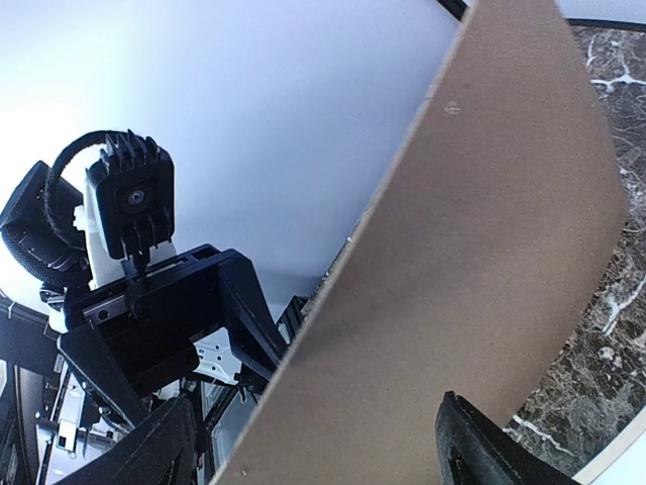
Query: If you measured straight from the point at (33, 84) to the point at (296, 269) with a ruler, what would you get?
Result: 64.1 centimetres.
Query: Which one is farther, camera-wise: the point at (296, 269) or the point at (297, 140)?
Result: The point at (296, 269).
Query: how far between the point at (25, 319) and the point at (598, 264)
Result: 100.1 centimetres.
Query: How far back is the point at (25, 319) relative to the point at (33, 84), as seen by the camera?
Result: 17.2 centimetres.
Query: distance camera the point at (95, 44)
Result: 43.3 centimetres.
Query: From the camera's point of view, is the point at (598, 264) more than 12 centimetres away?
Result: Yes.
